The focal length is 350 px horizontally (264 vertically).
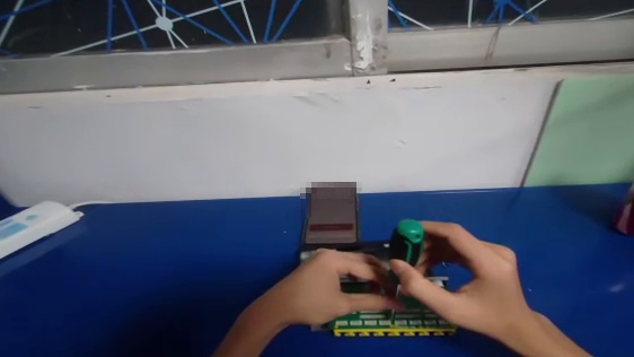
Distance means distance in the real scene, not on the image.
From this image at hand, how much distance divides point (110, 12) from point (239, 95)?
0.228 metres

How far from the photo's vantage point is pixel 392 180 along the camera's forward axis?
572 mm

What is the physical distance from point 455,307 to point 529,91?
378 millimetres

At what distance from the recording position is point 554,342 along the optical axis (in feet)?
0.828

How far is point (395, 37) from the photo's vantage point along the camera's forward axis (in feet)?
1.643

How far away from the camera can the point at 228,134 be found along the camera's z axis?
52.2 cm

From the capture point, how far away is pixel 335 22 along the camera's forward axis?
1.503ft

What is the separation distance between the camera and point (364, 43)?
0.458 m

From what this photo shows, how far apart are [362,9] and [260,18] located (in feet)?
0.460

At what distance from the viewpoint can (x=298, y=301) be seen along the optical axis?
29.5cm

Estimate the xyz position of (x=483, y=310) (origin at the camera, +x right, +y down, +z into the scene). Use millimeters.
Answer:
(117, 120, 250)

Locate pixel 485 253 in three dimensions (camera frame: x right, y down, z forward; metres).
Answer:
(0.119, 0.069, 0.247)

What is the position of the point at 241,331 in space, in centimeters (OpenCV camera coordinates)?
(-5.8, 15.6, 29.2)

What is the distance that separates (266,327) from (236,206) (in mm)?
319

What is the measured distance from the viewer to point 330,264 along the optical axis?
1.016 ft

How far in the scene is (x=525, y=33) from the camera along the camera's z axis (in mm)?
476

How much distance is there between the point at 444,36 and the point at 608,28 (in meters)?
0.241
